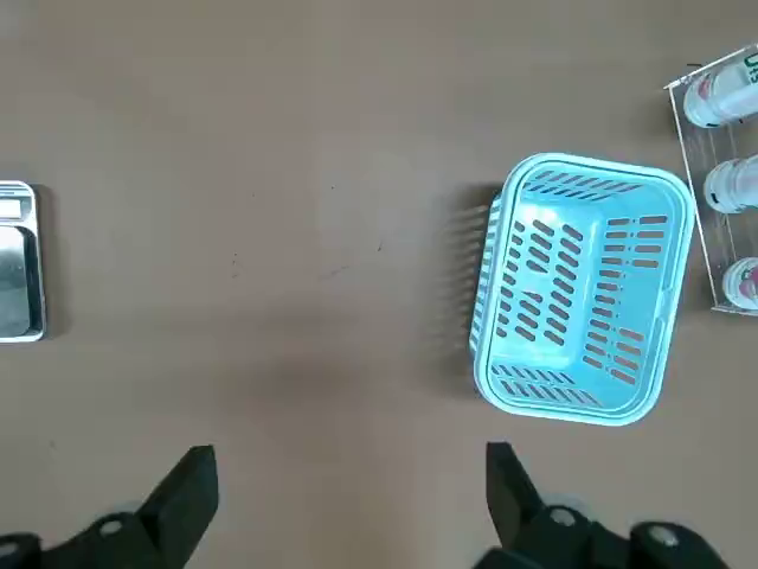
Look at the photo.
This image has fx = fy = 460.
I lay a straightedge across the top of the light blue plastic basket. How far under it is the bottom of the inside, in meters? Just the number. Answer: 0.151
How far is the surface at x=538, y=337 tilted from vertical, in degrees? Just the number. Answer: 89
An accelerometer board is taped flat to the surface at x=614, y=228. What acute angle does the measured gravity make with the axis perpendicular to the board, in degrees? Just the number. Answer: 85
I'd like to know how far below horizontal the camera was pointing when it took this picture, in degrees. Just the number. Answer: 86
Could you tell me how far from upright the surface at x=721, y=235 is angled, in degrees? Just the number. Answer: 89
